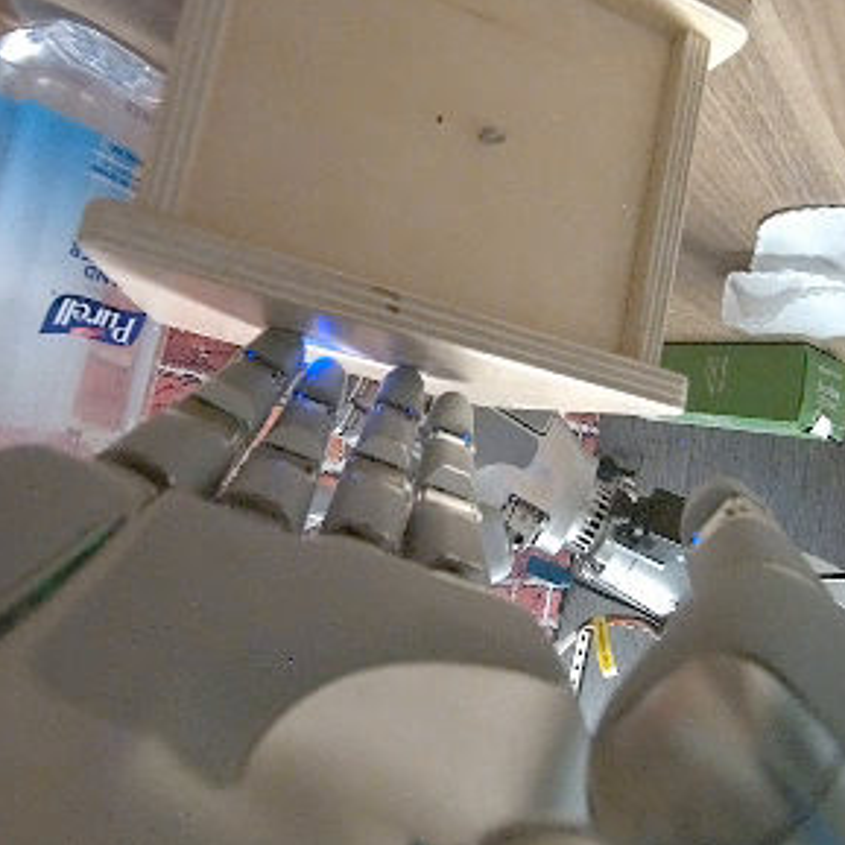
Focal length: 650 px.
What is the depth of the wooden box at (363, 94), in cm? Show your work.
Actual size ≈ 12.5 cm
Opposite edges: (176, 47), (681, 174)
Size in the image = √((681 - 176)² + (174 - 47)²) = 521 px
Distance = focal length × actual size / size in the image = 650 × 12.5 / 521 = 15.6 cm
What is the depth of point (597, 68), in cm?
17.1
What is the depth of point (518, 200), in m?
0.161
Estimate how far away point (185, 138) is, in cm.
12.9
